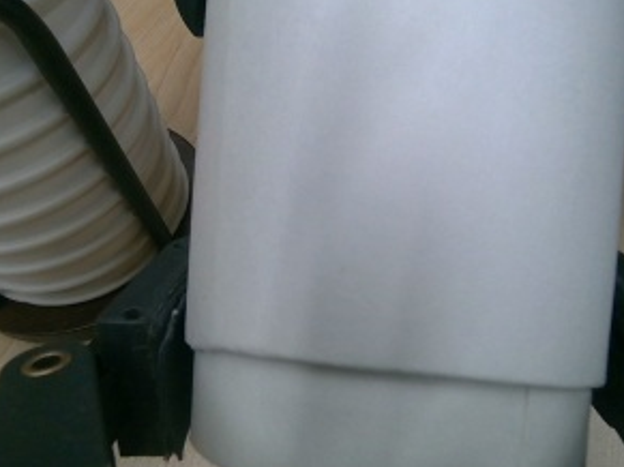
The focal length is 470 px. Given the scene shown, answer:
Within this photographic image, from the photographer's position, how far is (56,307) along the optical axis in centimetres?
17.3

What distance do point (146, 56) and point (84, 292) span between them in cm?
15.4

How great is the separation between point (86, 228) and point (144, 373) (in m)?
0.09

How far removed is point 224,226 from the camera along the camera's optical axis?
6.6 cm

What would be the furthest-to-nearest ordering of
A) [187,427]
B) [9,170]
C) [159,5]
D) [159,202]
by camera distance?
1. [159,5]
2. [159,202]
3. [9,170]
4. [187,427]

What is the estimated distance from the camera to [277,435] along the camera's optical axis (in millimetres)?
62

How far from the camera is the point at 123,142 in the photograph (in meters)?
0.14

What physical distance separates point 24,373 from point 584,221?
0.08 metres

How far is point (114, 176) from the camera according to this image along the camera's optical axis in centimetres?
13.7

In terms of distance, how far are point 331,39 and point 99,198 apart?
10.9 centimetres

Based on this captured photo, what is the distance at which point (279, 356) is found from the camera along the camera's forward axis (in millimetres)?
61

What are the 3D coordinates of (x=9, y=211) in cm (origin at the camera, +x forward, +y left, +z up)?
(12.9, 8.1, 0.6)

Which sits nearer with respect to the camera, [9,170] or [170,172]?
[9,170]

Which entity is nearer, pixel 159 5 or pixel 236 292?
pixel 236 292

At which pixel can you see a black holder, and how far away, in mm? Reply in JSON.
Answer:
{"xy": [82, 127], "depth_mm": 119}

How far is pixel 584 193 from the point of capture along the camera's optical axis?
5.9 cm

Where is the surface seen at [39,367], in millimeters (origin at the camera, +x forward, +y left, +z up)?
(68, 39, -19)

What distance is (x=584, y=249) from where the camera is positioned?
0.196 ft
